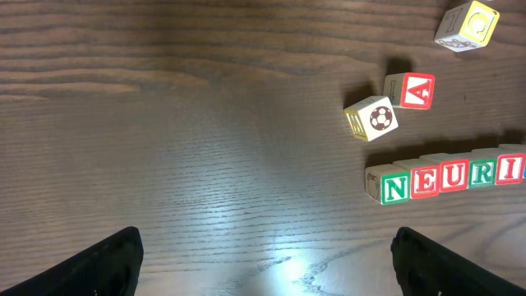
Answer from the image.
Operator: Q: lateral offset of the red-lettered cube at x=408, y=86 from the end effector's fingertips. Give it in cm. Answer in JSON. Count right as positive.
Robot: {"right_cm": 12.5}
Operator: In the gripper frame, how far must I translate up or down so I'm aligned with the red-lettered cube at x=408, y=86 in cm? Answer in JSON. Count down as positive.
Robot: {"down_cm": -1.9}
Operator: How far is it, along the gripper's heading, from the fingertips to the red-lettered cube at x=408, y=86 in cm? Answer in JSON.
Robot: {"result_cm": 16.0}
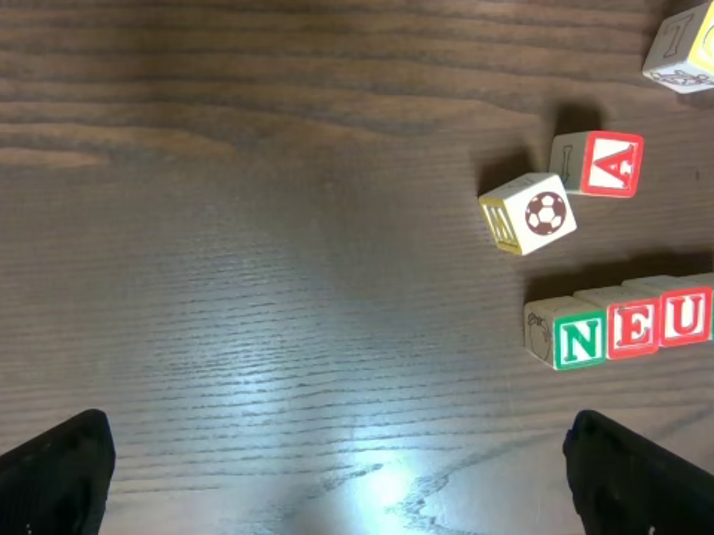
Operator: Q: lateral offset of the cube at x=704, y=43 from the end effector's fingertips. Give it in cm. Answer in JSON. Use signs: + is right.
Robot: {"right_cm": 17.6}
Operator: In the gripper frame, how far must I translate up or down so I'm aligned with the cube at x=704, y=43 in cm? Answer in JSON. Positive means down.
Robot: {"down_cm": -6.8}
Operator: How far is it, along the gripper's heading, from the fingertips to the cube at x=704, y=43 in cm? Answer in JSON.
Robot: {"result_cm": 18.0}
